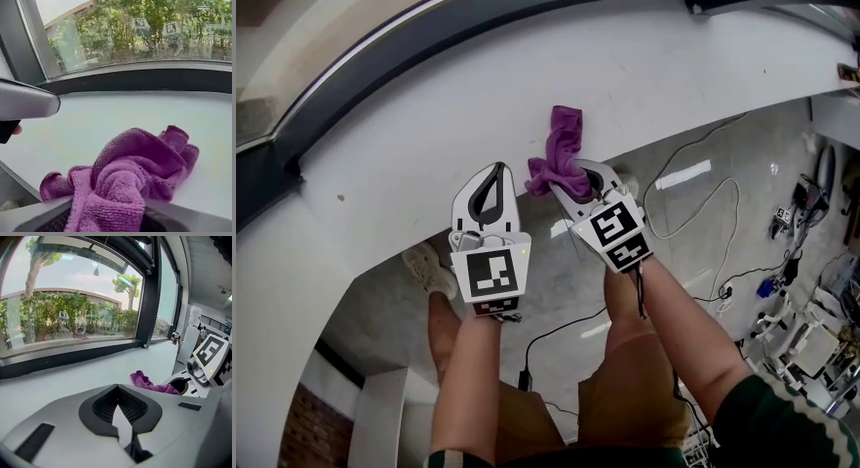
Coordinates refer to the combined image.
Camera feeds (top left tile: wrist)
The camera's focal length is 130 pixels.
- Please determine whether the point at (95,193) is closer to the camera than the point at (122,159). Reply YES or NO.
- YES
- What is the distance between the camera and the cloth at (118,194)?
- Looks like 7.4 cm.
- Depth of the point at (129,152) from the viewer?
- It's about 11.2 cm away.
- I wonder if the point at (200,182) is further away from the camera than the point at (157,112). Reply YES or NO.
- NO
